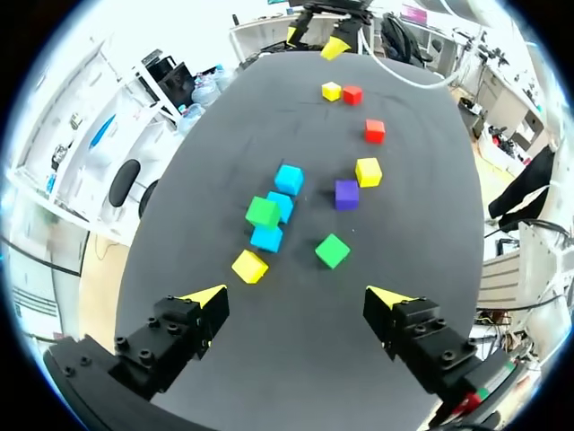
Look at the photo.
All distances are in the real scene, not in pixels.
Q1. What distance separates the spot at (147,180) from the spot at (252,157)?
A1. 152.9 centimeters

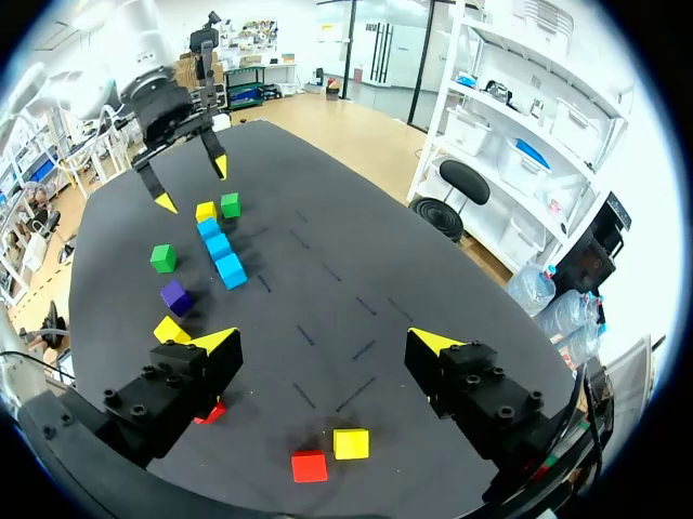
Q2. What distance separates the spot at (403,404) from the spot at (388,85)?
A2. 420.2 centimeters

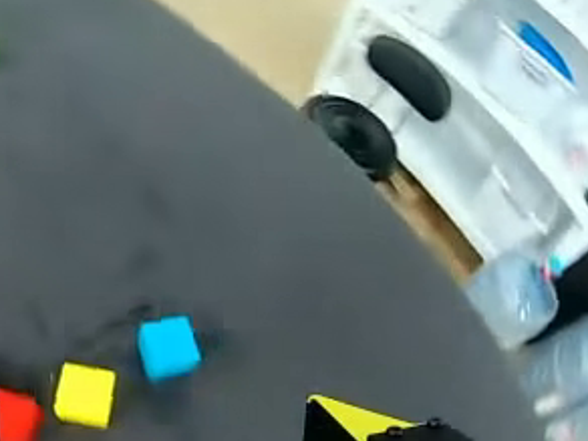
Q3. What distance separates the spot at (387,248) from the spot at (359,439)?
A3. 32.9 centimeters

